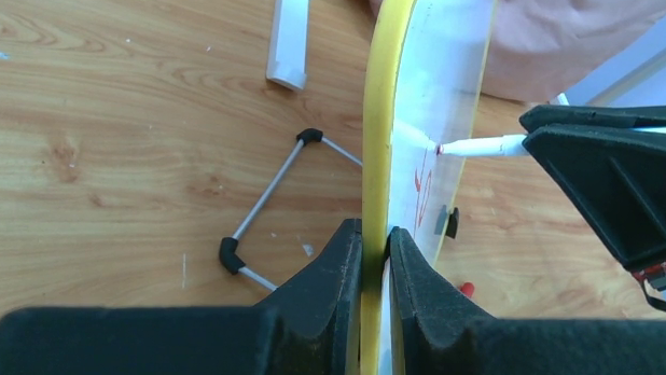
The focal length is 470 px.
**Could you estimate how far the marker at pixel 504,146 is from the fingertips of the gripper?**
The separation between the fingertips and the marker at pixel 504,146 measures 86mm.

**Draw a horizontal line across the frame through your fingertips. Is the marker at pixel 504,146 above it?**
Yes.

